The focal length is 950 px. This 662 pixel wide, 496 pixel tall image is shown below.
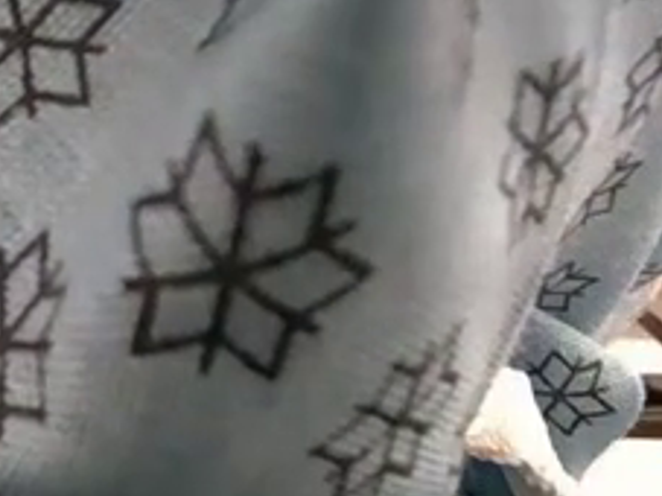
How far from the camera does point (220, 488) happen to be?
0.201 feet

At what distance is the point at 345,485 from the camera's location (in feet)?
0.21

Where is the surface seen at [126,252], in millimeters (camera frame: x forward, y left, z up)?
(58, 13, 0)

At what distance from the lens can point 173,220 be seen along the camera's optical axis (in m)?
0.06

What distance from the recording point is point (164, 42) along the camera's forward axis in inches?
2.30

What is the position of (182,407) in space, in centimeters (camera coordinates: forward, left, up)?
(5.9, 0.9, -1.0)

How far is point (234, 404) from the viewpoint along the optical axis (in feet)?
0.20

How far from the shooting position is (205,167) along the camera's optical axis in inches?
2.28

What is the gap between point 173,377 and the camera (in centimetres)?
5.9

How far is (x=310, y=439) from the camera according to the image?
0.06 meters

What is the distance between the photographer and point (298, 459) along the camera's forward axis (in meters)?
0.06

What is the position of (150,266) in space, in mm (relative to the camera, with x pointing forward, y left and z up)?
(58, 11, -1)
